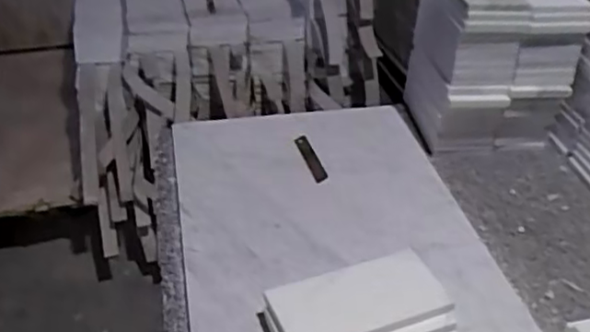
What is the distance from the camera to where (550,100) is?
817 millimetres

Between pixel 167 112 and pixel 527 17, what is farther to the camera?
pixel 167 112

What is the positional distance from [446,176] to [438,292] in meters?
0.247

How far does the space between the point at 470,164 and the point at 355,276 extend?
30.3 centimetres

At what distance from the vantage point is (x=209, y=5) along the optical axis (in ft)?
6.657

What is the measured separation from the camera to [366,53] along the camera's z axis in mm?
1801

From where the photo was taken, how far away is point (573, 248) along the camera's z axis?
0.693 metres

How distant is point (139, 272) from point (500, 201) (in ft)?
4.200

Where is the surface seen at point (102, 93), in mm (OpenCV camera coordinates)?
(-558, -210, 1917)

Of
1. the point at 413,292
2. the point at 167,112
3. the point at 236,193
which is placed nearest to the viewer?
the point at 413,292

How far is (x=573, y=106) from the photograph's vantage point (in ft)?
2.698

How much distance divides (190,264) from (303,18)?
1379 mm

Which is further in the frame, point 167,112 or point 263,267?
point 167,112

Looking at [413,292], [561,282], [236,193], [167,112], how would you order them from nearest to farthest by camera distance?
[413,292]
[561,282]
[236,193]
[167,112]

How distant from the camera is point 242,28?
6.030ft

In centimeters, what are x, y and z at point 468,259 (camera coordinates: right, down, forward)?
(17.9, 9.7, 67.6)

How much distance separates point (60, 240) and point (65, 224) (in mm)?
49

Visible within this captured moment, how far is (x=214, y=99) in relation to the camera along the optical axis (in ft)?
6.004

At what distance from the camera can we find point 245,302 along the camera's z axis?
60.8 cm

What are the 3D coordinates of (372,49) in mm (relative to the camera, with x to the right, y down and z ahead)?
(205, -309, 1738)

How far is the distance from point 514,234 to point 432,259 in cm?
10.4

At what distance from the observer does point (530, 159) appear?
842 mm

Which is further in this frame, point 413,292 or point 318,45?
point 318,45
